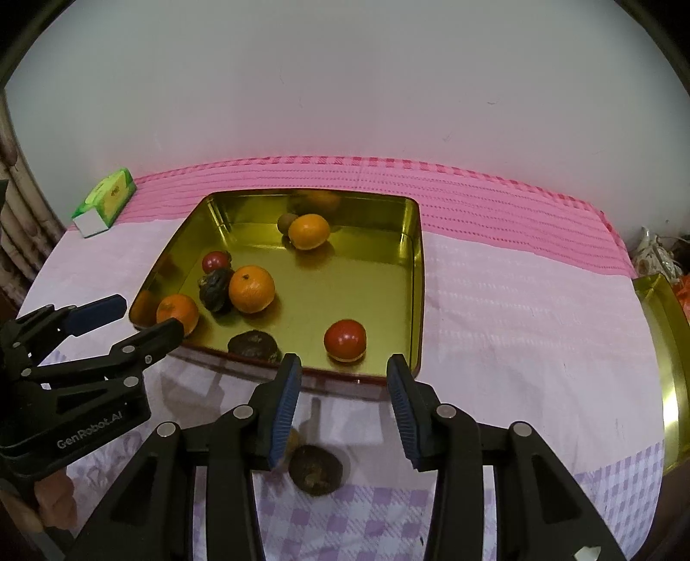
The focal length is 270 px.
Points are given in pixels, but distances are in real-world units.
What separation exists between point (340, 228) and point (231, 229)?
0.134 m

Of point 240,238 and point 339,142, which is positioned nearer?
point 240,238

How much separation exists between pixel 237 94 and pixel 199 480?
486mm

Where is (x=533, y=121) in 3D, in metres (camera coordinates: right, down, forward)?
(0.280, -0.251, 0.253)

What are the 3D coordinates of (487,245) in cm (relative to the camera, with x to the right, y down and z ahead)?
(16.4, -5.4, 26.5)

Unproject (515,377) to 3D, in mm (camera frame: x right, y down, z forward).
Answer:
(144, 71, 180)

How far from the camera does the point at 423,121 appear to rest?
311 mm

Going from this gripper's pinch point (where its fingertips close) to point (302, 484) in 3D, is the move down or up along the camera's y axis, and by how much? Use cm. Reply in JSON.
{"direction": "down", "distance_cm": 8.3}

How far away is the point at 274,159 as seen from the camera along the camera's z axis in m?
0.387

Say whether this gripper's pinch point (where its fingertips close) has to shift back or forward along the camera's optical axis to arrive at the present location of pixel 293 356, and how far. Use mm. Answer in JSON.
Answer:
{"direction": "back", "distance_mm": 19}

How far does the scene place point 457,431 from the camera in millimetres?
66

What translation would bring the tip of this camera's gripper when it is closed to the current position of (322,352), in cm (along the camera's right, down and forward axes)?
(-1.7, 1.0, 7.7)

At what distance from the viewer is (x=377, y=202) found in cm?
24.8

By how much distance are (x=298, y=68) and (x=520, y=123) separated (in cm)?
33.0

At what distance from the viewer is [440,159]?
34.9 cm

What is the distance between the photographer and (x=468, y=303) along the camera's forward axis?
0.224 metres

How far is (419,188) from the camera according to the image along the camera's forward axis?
0.327m

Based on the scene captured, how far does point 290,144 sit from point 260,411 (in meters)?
0.410

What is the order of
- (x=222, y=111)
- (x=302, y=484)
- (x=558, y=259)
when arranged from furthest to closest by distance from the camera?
(x=222, y=111) → (x=558, y=259) → (x=302, y=484)

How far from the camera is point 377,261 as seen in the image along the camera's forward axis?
257 millimetres

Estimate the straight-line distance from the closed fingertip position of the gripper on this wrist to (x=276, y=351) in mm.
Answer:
81

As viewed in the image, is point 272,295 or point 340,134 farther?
point 340,134

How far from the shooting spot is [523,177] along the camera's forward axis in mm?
326

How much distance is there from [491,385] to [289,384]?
0.167 metres

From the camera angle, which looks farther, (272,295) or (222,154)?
(222,154)

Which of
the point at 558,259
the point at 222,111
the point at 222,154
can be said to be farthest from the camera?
the point at 222,154

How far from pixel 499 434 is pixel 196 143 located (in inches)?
21.77
